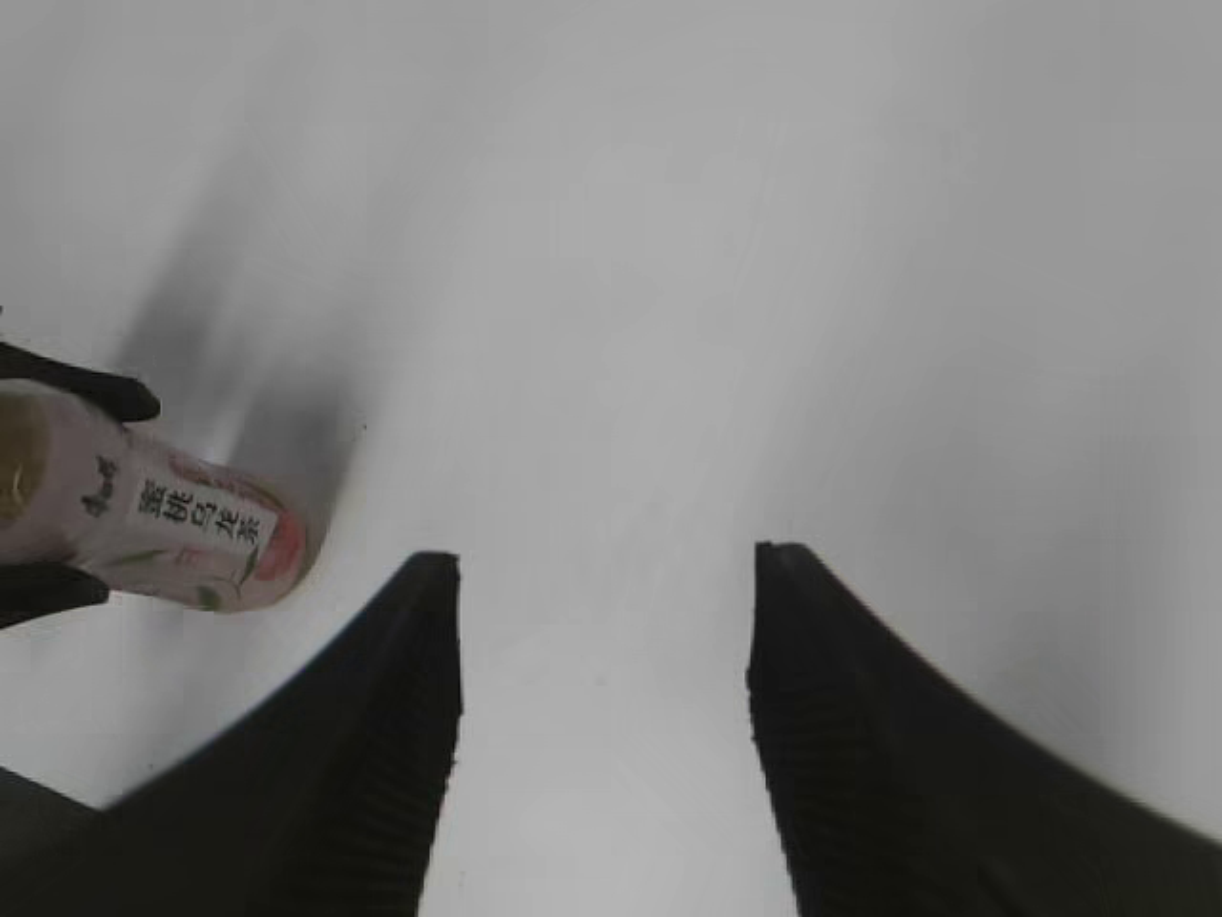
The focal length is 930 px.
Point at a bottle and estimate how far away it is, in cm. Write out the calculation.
Position in the image: (163, 524)
Opposite edges: (130, 590), (163, 445)
Size in pixels = √((163 - 130)² + (590 - 445)²) = 149 px
True size ≈ 5.4 cm
Distance = focal length · true size / size in pixels = 930 · 5.4 / 149 = 33.7 cm
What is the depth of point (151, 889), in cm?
5.7
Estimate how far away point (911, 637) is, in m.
0.39
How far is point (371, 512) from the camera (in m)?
0.45
